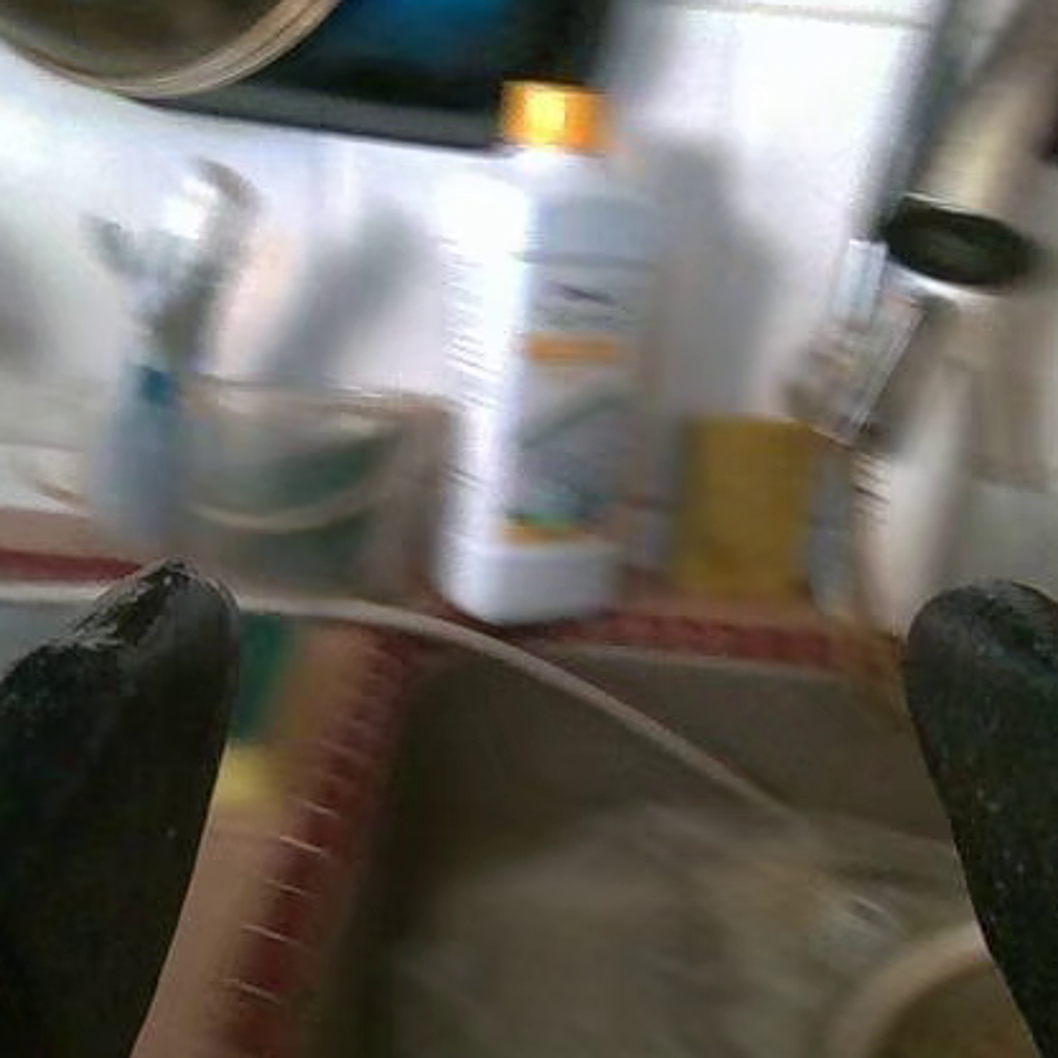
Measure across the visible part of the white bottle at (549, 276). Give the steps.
Physical span ≈ 22.5 cm
Edges: (547, 619), (551, 85)
Span in pixels = √((551 - 547)² + (619 - 85)²) = 534 px
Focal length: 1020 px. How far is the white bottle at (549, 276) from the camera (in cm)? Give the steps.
Distance from the camera = focal length · physical span / span in pixels = 1020 · 22.5 / 534 = 43.0 cm
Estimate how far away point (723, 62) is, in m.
0.471
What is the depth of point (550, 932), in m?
0.396
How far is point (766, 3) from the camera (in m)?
0.464
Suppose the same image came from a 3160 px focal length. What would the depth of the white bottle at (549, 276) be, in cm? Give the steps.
Distance from the camera = focal length · physical span / span in pixels = 3160 · 22.5 / 534 = 133.1 cm
